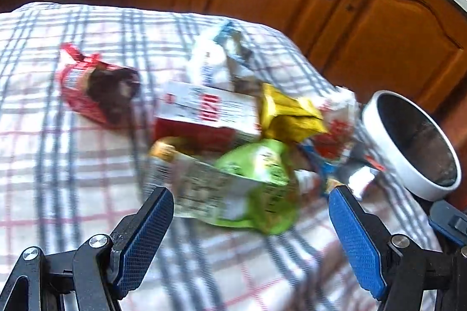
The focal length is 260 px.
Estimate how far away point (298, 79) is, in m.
0.341
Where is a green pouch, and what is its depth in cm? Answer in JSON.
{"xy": [249, 186], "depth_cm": 17.8}
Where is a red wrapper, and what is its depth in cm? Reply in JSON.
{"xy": [87, 81], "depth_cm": 15.1}
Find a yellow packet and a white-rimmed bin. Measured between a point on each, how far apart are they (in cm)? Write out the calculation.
Yellow packet: pixel (291, 115), depth ≈ 21.4 cm
White-rimmed bin: pixel (413, 140), depth ≈ 43.2 cm
Difference across the image ≈ 28.7 cm
Depth difference = 43.2 - 21.4 = 21.8 cm
Total distance = √(difference across the image² + depth difference²) = √(28.7² + 21.8²) = 36.0 cm
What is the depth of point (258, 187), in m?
0.181
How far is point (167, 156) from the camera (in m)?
0.156
